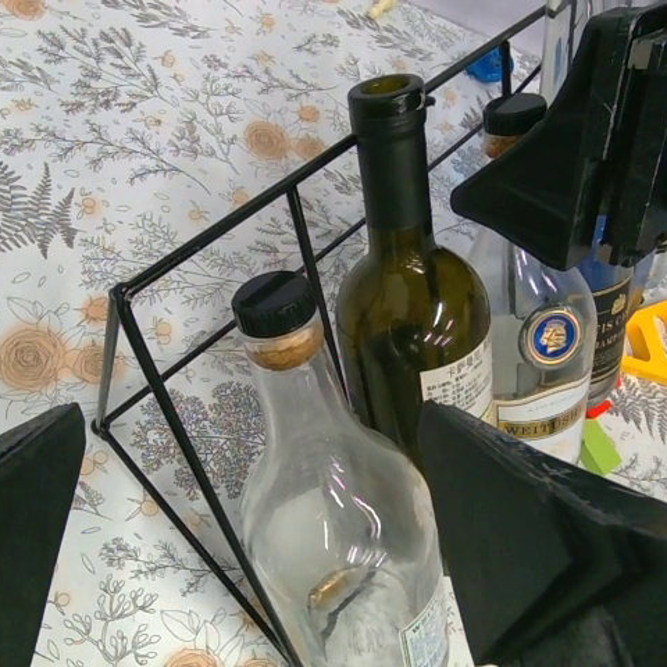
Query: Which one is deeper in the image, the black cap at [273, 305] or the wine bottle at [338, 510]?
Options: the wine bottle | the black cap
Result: the wine bottle
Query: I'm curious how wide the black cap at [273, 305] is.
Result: 2.6 centimetres.
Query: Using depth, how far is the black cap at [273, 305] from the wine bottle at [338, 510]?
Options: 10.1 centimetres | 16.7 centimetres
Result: 10.1 centimetres
